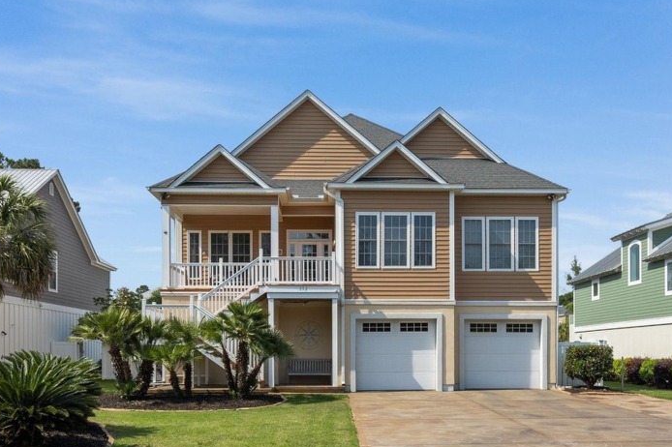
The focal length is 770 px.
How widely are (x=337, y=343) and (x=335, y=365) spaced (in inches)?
24.1

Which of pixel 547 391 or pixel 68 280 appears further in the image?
pixel 68 280

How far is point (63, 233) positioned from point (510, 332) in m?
16.5

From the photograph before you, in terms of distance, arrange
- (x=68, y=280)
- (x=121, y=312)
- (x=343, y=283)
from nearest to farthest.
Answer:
1. (x=121, y=312)
2. (x=343, y=283)
3. (x=68, y=280)

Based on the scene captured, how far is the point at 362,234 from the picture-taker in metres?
22.6

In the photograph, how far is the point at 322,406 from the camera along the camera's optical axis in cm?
1797

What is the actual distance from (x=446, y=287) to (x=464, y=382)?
121 inches

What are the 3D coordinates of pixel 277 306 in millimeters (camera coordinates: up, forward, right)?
(-2572, 24050, -1817)

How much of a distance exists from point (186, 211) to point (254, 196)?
267 cm

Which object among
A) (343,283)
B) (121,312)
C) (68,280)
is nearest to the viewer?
(121,312)

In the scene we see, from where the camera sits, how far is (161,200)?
22.7 metres

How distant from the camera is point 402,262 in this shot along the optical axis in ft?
74.3

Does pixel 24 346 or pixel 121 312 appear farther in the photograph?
pixel 24 346

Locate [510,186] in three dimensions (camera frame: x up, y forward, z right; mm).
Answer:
(1120, 23080, 5248)

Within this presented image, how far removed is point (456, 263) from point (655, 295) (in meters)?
11.2

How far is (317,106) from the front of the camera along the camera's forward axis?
84.6 feet

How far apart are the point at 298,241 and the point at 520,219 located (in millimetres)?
7229

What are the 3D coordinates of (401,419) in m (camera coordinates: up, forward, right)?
(-4.03, 15.79, 1.34)

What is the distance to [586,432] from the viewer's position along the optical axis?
45.1 feet

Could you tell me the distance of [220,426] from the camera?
47.0ft

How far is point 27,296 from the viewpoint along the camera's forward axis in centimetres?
2034

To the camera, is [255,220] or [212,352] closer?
[212,352]

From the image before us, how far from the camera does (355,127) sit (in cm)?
2824
